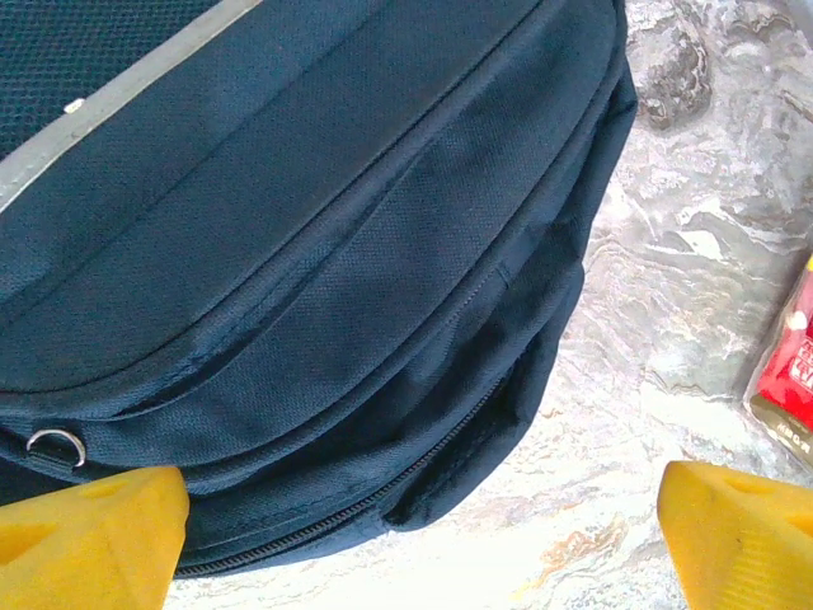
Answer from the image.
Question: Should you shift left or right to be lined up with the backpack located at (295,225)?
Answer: left

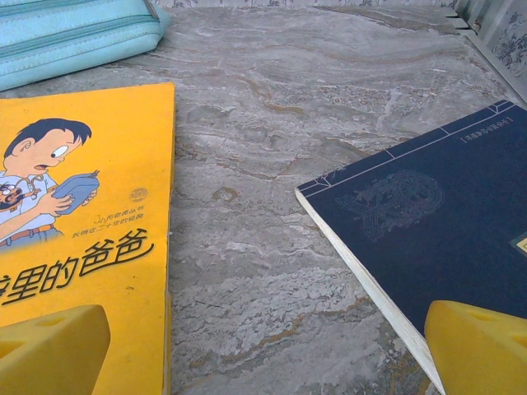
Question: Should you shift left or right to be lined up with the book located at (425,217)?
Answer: right

